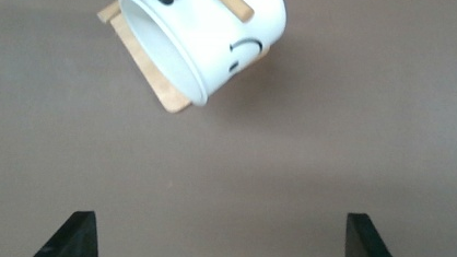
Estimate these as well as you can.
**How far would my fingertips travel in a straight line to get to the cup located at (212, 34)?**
My estimate: 0.139 m.

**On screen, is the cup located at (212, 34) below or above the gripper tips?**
The cup located at (212, 34) appears above the gripper tips in the image.

